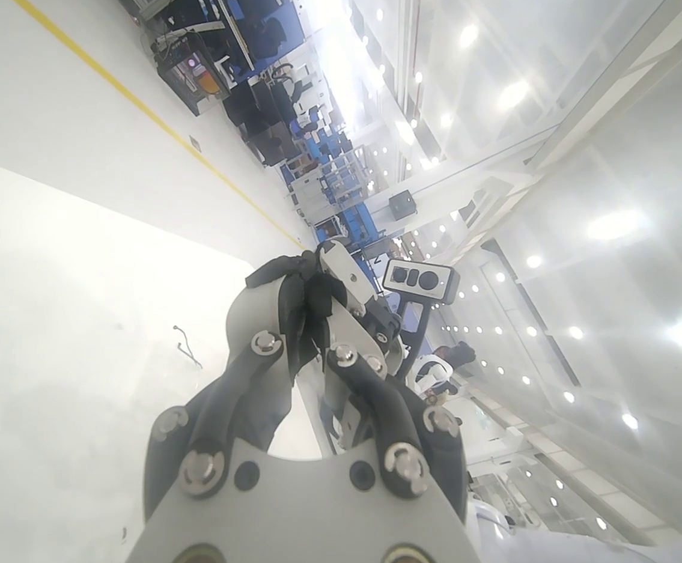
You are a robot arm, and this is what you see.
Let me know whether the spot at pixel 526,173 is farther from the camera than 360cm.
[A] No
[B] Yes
B
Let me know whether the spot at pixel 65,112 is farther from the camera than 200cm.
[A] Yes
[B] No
B
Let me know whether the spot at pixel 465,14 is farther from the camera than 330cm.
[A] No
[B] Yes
B
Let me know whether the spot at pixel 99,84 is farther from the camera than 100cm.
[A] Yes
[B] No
A
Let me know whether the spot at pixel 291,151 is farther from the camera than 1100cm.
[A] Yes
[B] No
B
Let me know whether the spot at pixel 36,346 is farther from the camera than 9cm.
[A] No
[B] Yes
B
